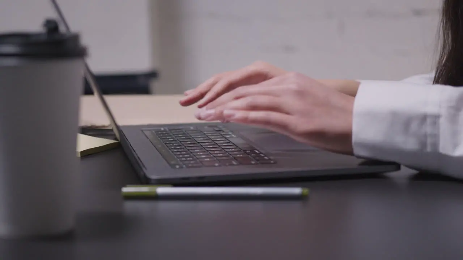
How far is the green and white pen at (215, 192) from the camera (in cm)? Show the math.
Edges: (121, 191), (308, 191)
True size across the line of sight: about 15.0 cm
Apparent size = 308 - 121 = 187 px
Focal length: about 1030 px
Depth = focal length * true size / apparent size = 1030 * 15.0 / 187 = 82.6 cm
